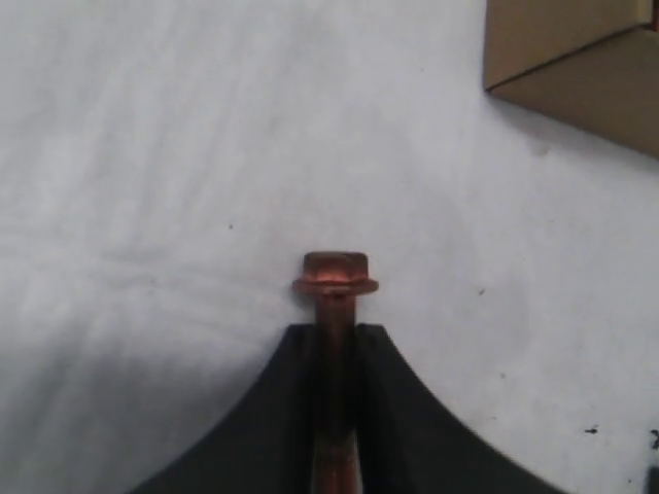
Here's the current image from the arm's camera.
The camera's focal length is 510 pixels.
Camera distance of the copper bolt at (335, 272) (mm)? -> about 114 mm
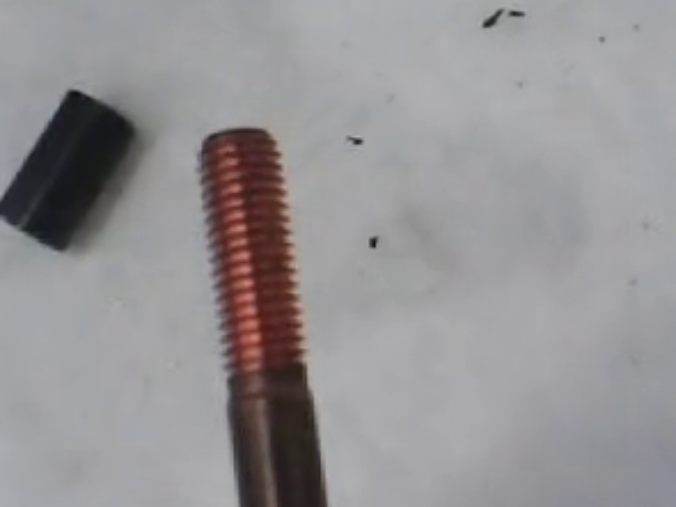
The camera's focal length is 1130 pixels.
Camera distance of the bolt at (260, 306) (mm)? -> about 117 mm
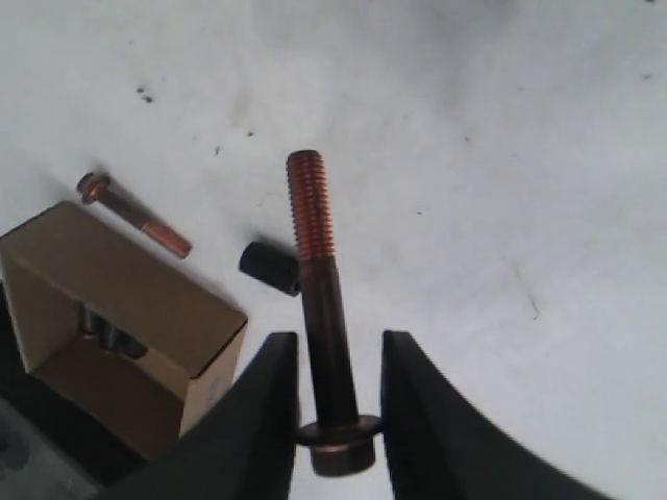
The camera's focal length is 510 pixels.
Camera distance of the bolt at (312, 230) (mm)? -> about 118 mm
